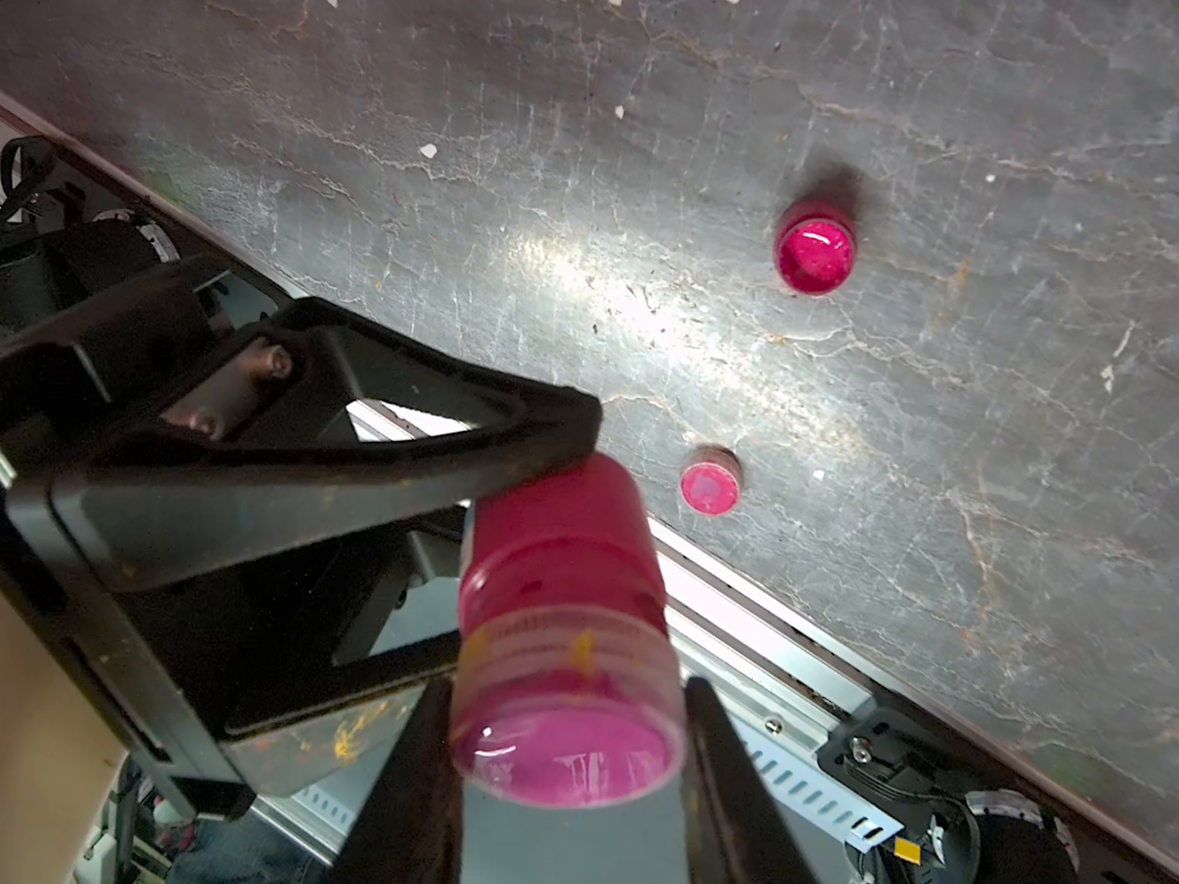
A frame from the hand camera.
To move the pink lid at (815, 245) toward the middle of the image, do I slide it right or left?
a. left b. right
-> a
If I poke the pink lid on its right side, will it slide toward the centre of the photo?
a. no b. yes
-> b
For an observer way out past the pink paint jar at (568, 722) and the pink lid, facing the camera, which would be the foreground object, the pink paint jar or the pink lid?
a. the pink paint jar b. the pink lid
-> b
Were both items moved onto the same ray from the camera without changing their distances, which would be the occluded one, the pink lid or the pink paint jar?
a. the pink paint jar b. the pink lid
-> b
